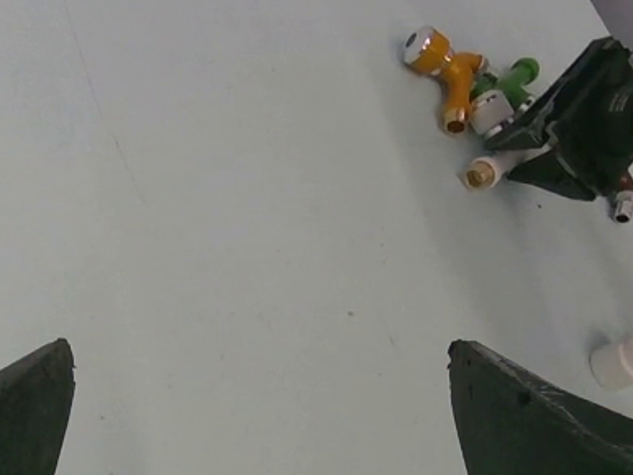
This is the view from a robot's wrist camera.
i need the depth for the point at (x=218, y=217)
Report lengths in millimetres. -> about 446 millimetres
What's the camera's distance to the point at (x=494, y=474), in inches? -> about 4.7 inches
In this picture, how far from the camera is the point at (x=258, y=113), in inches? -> about 20.0 inches
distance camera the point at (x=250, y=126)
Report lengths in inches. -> about 19.6 inches
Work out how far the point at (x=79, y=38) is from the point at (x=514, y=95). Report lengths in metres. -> about 0.403 metres
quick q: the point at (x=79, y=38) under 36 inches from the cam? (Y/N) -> Y
